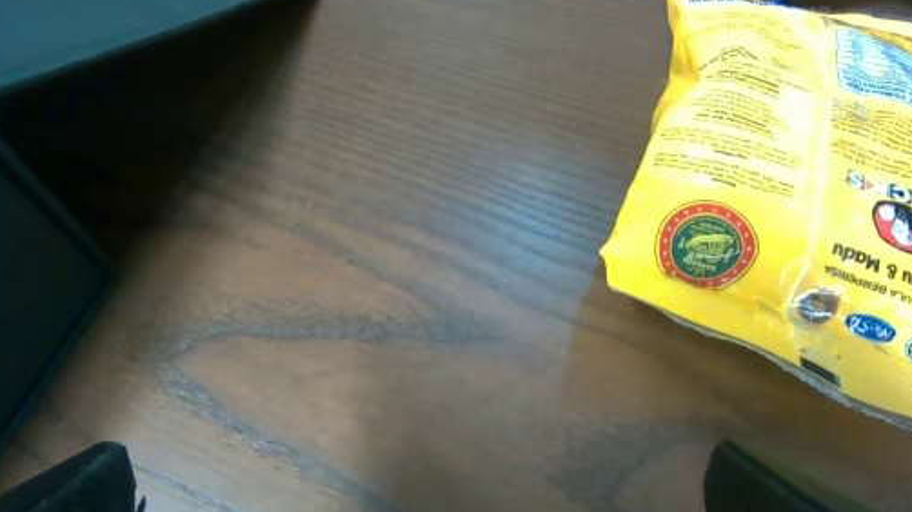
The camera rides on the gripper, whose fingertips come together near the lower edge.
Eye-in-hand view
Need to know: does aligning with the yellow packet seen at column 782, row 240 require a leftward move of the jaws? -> no
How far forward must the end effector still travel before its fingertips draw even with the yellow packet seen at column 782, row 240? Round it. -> around 8cm
